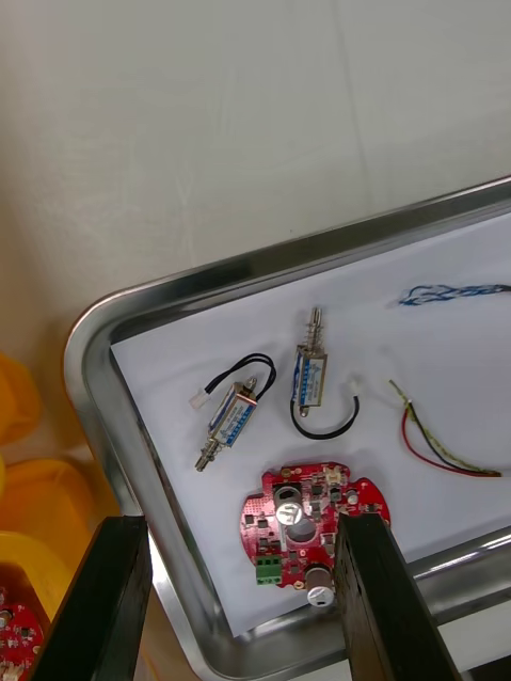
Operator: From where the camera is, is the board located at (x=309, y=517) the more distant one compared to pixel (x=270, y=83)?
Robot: yes
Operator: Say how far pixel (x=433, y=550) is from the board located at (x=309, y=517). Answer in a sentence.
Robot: The segment joining pixel (x=433, y=550) and the board located at (x=309, y=517) has a length of 10.3 centimetres.
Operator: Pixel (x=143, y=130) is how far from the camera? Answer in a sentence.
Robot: The estimated depth of pixel (x=143, y=130) from the camera is 19.2 centimetres.
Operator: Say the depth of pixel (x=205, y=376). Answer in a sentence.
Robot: Pixel (x=205, y=376) appears at a camera distance of 22.8 centimetres.
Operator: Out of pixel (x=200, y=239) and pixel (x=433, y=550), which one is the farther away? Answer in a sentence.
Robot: Depth comparison of pixel (x=200, y=239) and pixel (x=433, y=550): the farther is pixel (x=433, y=550).
